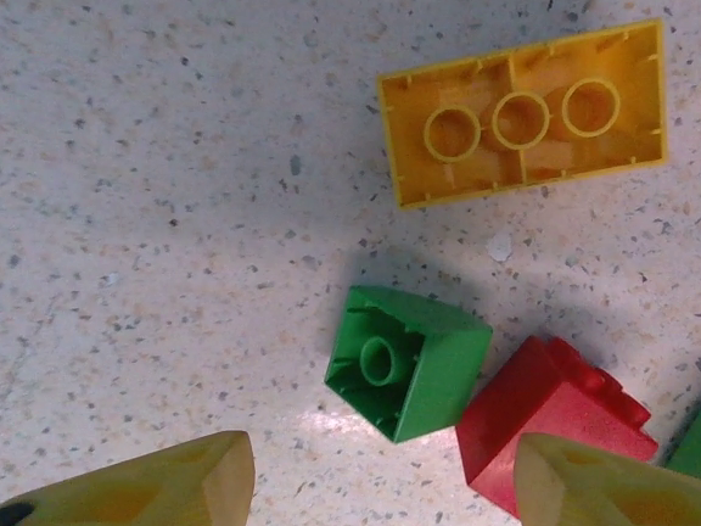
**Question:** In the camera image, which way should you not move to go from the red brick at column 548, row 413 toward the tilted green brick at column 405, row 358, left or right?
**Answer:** right

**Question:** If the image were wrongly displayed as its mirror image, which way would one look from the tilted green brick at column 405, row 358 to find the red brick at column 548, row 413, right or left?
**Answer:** left

